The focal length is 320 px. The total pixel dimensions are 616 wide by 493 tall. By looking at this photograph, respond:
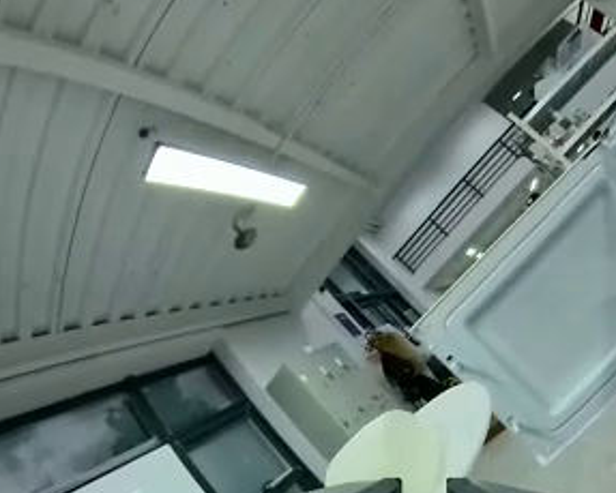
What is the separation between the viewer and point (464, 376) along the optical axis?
32.1 cm

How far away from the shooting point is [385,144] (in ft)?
11.259

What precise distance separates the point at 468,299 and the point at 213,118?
75.37 inches

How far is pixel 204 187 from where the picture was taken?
1.992 m

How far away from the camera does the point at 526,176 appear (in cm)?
517.6

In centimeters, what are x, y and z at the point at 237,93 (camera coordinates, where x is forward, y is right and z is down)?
(211.4, -47.0, -95.9)

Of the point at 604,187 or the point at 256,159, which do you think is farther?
the point at 256,159

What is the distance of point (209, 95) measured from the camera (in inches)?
79.08

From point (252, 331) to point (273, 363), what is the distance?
461 millimetres

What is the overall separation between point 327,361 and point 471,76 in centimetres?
334.5

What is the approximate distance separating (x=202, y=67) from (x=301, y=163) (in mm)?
1192

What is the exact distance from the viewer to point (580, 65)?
202.7cm

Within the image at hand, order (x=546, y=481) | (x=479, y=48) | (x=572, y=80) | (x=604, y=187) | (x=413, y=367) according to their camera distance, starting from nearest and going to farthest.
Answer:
1. (x=604, y=187)
2. (x=546, y=481)
3. (x=572, y=80)
4. (x=479, y=48)
5. (x=413, y=367)

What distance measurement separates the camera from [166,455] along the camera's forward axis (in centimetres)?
179.6

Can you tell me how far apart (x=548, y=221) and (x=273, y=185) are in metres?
2.133

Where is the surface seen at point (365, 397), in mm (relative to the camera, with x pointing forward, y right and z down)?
(2950, 515, 1482)

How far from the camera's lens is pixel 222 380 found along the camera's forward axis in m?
3.297

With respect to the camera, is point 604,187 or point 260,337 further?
point 260,337

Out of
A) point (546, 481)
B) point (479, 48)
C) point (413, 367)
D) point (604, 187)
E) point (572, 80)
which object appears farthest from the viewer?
point (413, 367)

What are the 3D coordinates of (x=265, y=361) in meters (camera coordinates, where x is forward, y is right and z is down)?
(3.349, -0.486, 1.168)

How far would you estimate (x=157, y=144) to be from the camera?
5.403 feet

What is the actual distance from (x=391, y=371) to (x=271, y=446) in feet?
5.687
